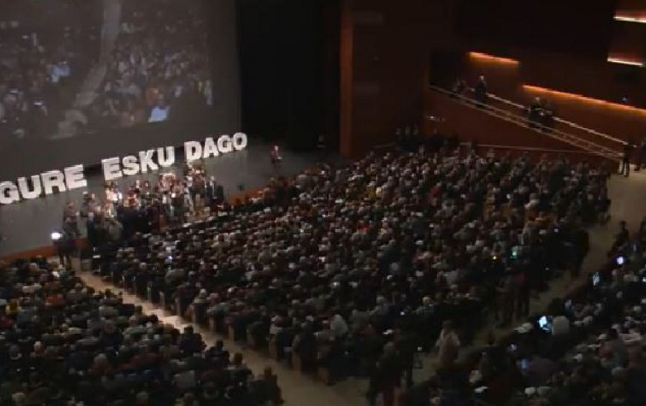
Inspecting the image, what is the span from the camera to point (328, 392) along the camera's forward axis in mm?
10679

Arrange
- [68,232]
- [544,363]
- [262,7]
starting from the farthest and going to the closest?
[262,7]
[68,232]
[544,363]

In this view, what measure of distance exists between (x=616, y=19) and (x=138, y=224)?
1516 centimetres

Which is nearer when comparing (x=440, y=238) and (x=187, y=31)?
(x=440, y=238)

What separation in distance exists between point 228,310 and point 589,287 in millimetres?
5977

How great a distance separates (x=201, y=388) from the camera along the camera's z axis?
9886 mm

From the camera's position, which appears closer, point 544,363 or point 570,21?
point 544,363

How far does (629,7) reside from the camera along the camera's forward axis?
72.8ft

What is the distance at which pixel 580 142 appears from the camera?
21.0 metres

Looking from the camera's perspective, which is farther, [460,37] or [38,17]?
[460,37]

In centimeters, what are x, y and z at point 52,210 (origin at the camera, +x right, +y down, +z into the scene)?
(-703, 20, 1939)

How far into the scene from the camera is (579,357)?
912cm

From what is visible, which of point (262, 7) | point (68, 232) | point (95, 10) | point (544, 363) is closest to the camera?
point (544, 363)

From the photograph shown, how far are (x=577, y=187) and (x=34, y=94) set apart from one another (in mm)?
14121

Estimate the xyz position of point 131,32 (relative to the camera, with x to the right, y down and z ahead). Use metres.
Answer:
(-5.40, -4.81, 21.38)

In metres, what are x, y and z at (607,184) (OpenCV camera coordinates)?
(6.71, -0.42, 17.47)

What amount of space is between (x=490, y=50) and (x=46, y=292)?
16810mm

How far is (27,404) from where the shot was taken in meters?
9.33

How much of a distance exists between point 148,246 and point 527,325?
8.94m

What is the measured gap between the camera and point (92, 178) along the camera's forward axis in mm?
21829

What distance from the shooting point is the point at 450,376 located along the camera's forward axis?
30.9 ft

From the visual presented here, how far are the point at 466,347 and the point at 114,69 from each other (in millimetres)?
14155

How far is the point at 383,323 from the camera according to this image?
36.2 feet
